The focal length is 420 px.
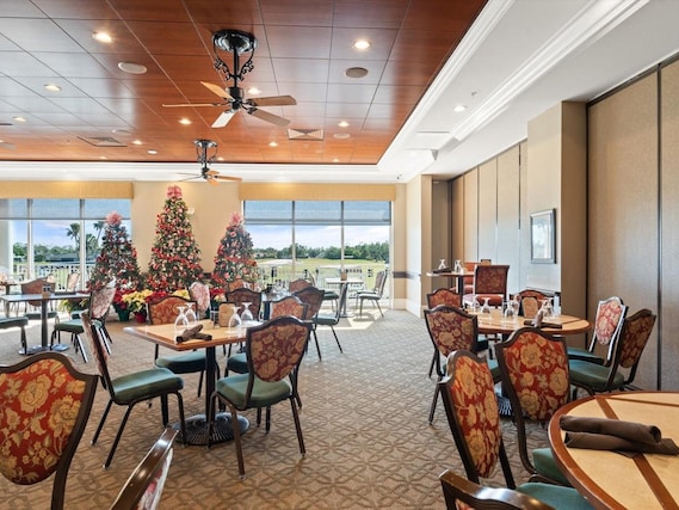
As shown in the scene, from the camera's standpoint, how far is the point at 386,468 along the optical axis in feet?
9.31

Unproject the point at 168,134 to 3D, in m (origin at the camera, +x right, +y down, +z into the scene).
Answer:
(-2.80, -1.98, 6.95)

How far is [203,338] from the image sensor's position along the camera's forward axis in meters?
3.07

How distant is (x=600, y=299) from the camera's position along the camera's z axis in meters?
4.81

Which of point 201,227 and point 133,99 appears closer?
point 133,99

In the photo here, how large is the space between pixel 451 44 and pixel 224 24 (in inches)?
80.4

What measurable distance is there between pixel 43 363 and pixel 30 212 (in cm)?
1047

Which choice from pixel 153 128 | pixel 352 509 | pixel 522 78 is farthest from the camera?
pixel 153 128

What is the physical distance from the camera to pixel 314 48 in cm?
399

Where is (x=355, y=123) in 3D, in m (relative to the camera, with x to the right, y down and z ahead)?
(0.23, -1.98, 6.40)

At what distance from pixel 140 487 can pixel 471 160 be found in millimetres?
8100

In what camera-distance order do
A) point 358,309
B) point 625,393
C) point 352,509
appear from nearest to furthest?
point 625,393, point 352,509, point 358,309

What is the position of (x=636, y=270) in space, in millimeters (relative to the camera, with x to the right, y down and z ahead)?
(2981, 156, 4271)

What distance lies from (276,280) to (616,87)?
7962 mm

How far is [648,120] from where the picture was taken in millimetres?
4095

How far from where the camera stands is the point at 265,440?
326 cm

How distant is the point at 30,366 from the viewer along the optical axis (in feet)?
6.01

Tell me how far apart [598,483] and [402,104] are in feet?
16.7

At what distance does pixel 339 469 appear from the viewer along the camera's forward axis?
2.83m

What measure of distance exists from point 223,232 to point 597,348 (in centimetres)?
803

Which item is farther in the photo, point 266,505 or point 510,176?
point 510,176

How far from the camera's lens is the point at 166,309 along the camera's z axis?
420 centimetres

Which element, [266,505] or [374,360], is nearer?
[266,505]
